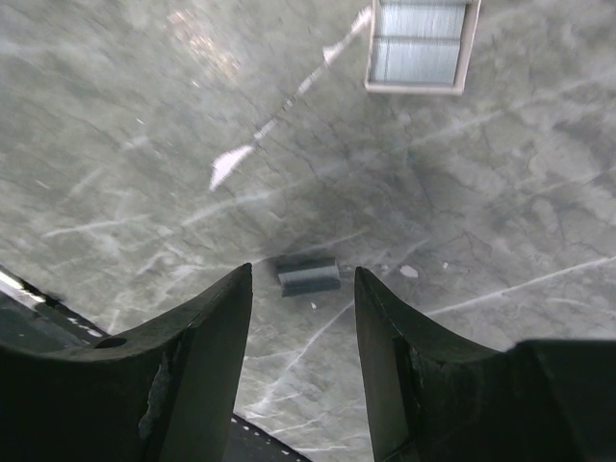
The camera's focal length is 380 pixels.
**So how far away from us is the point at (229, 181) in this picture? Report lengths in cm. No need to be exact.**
Roughly 15 cm from the viewpoint.

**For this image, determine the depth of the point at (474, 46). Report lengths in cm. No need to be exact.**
The point at (474, 46) sits about 12 cm away.

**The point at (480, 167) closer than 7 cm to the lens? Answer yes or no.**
No.

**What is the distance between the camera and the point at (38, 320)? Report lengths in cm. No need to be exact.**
Maybe 19 cm.

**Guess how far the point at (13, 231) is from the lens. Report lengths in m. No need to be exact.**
About 0.17 m.

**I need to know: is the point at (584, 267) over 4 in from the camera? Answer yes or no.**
Yes.

